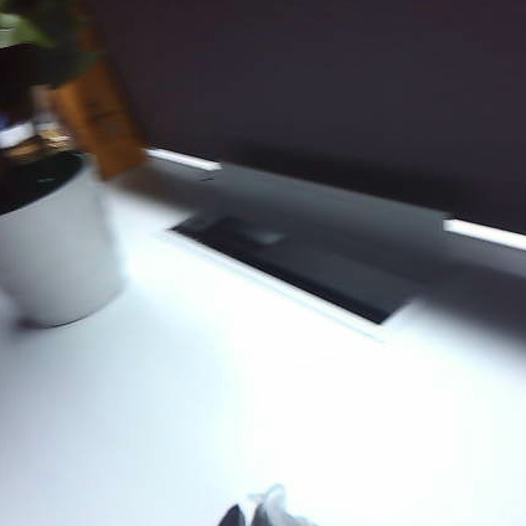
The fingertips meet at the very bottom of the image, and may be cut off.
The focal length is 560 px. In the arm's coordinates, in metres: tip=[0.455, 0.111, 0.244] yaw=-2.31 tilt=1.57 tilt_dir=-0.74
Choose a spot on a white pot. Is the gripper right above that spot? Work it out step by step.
White pot: at (39, 248)
Spot straight below the gripper: below the picture
Gap right in the picture ≈ -0.241 m
Gap up in the picture ≈ 0.353 m
Picture right, in the arm's axes = (cos(yaw), sin(yaw)) = (cos(-2.31), sin(-2.31)) = (-0.674, -0.739)
Picture up, in the arm's axes = (-sin(yaw), cos(yaw)) = (0.739, -0.674)
Move = gap right * picture right + gap up * picture up = -0.241 * (-0.674, -0.739) + 0.353 * (0.739, -0.674) = (0.423, -0.060) m
Goal = tip + move = (0.455, 0.111) + (0.423, -0.060) = (0.878, 0.051) m
Distance to move = sqrt(0.423^2 + (-0.060)^2) = 0.427 m
Lined up (within 0.02 m)? 0.427 >= 0.02, so no
